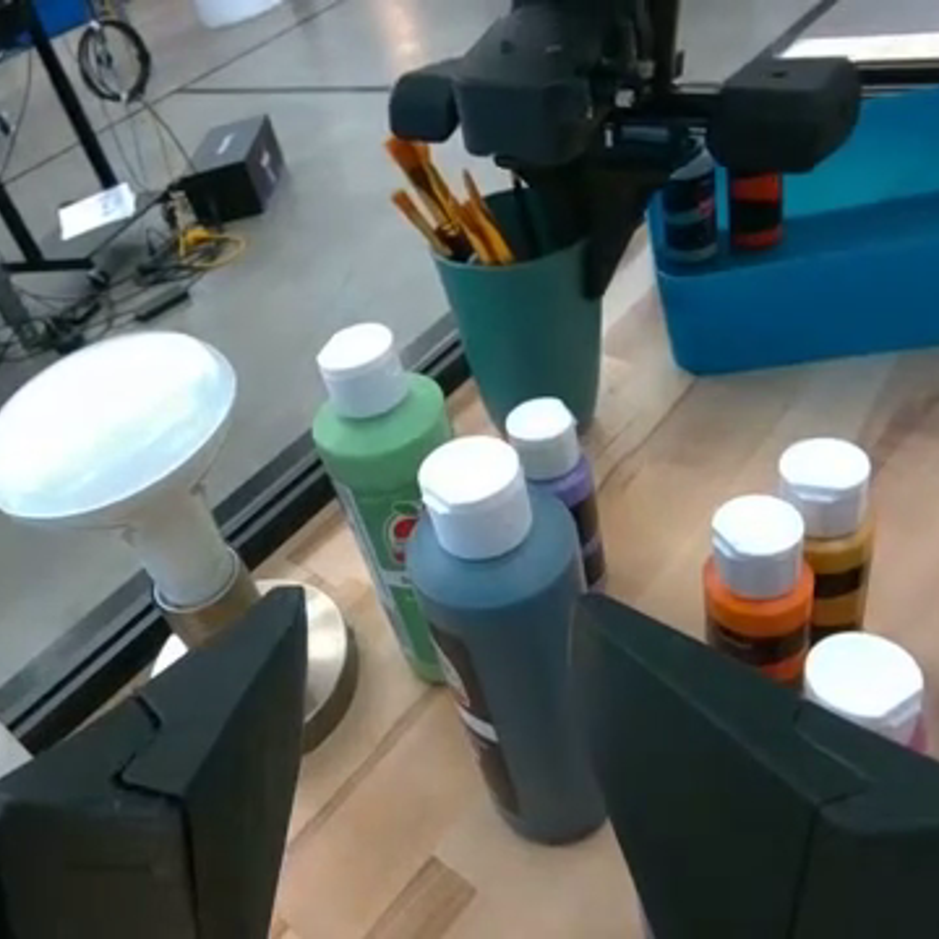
Input: Determine the axial distance between the fingertips and the teal cup located at x=525, y=311.
Output: It's 30.2 cm.
Input: how far sideways is the blue-labelled bottle located at x=496, y=549 from the tool tip
Output: Looks like 2.5 cm to the right.
Input: Left or right of the gripper: the teal cup located at x=525, y=311?
Output: Right, that's it.
Input: Question for the scene: gripper goes 8.5 cm ahead in its facing direction — is the blue-labelled bottle located at x=496, y=549 still beyond it? Return a boolean.
Output: true
